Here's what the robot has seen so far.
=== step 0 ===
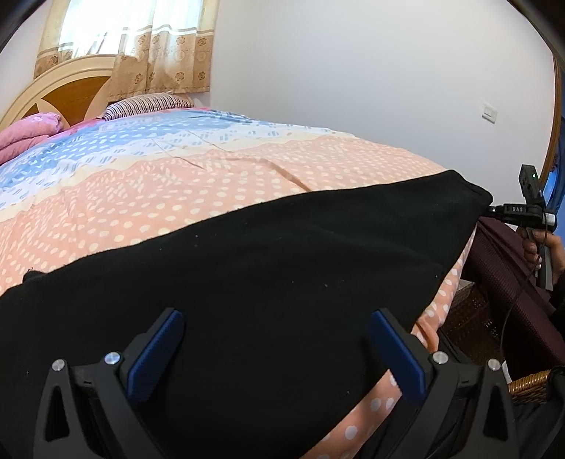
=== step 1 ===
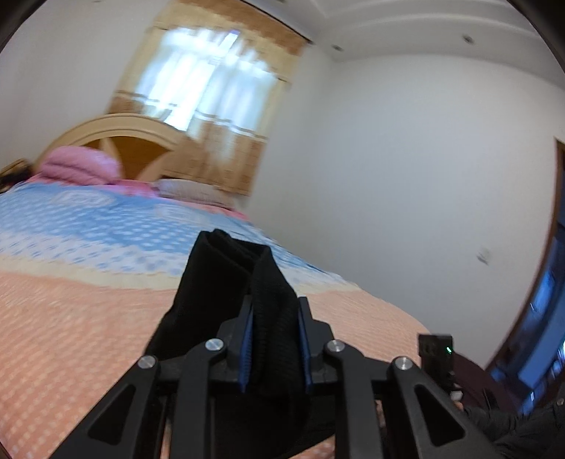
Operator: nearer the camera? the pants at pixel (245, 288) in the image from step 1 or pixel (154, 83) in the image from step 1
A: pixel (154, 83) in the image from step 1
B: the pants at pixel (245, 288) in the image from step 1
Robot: B
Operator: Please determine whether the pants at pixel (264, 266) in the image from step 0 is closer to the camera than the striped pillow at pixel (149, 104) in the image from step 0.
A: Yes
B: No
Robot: A
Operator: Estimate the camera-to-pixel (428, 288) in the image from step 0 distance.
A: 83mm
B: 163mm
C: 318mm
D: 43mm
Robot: B
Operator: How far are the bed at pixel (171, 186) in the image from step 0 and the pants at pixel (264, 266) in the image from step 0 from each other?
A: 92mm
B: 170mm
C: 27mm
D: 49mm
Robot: B
